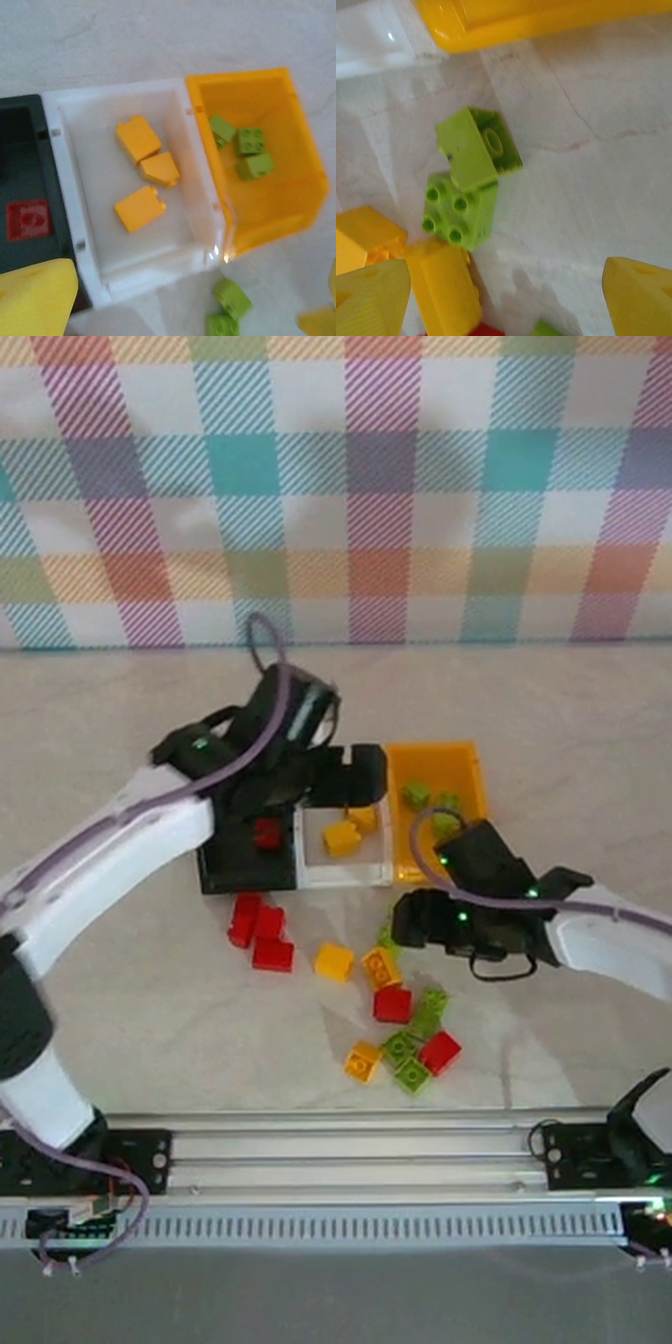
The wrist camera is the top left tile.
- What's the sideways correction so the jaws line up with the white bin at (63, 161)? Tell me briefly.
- About 4.2 in left.
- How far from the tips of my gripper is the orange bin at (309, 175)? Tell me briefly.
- Distance is 9.0 in.
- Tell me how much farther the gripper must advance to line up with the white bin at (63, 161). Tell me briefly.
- About 4.8 in.
